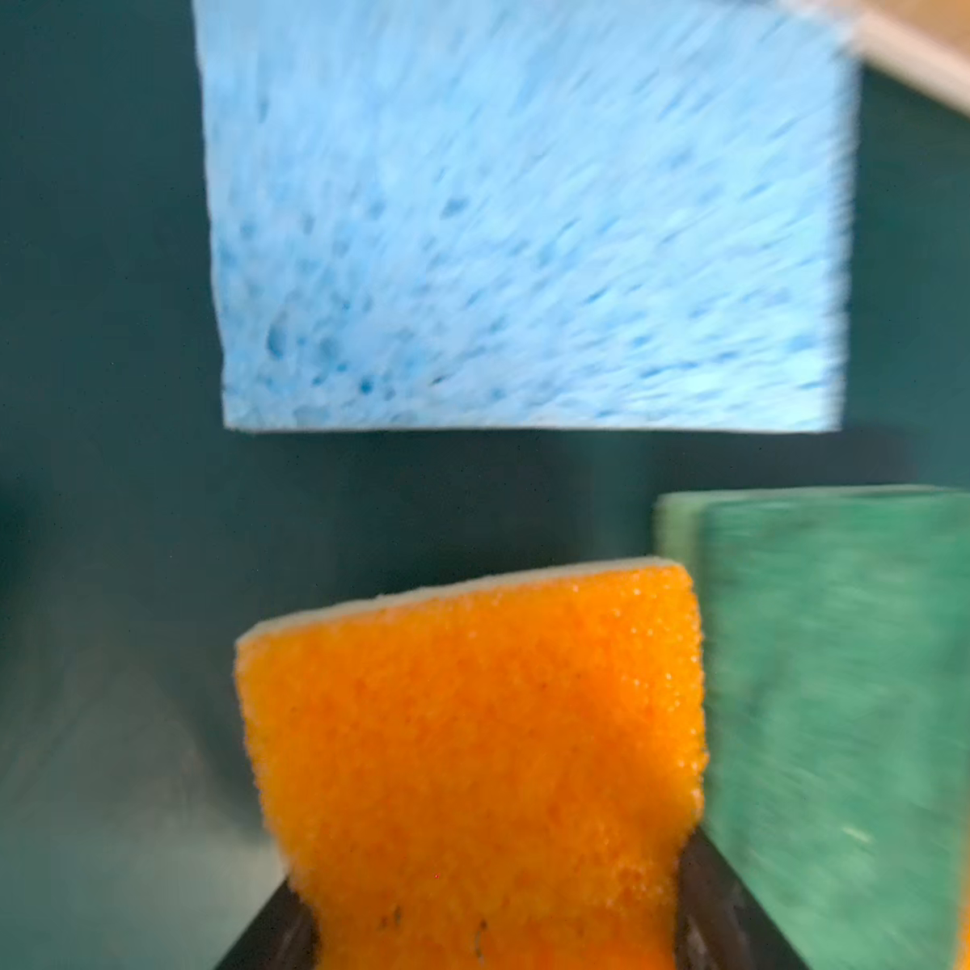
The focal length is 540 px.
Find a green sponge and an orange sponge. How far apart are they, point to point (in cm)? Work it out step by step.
Green sponge: at (848, 584), depth ~ 11.3 cm
Orange sponge: at (476, 725), depth ~ 7.3 cm
Difference in the image plane ~ 7.6 cm
Depth difference = 11.3 - 7.3 = 4.0 cm
Total distance = sqrt(difference in the image plane**2 + depth difference**2) = sqrt(7.6**2 + 4.0**2) = 8.6 cm
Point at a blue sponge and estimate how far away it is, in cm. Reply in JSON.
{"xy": [529, 200], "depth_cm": 9.9}
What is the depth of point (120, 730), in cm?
10.8
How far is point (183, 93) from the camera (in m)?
0.099
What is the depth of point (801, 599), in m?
0.112
